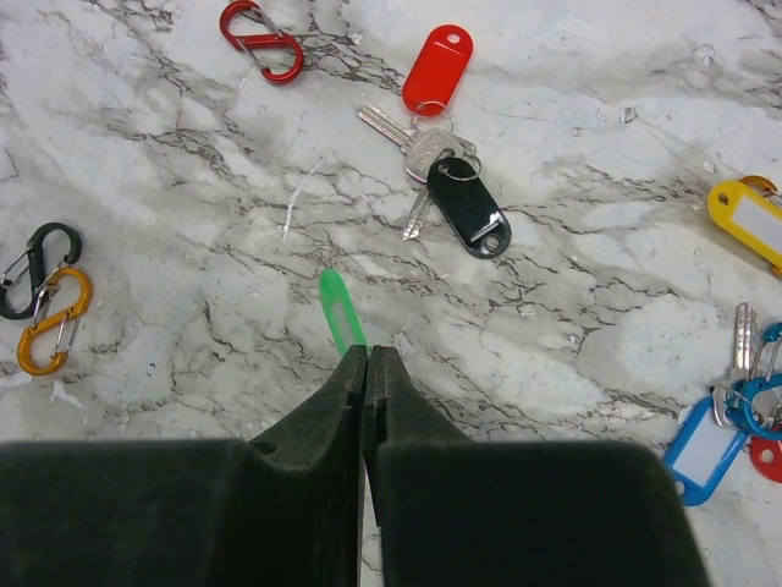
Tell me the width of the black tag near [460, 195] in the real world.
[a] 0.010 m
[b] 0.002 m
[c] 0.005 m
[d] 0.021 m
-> [d]
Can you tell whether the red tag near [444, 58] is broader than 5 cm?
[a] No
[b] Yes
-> [a]
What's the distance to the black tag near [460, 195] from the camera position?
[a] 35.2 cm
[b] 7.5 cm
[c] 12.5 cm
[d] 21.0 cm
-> [d]
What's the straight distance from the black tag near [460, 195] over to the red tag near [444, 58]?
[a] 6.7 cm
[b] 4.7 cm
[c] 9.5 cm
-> [a]
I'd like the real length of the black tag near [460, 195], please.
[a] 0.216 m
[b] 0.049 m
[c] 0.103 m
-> [b]
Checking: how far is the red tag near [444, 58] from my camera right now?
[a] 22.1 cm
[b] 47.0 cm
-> [a]
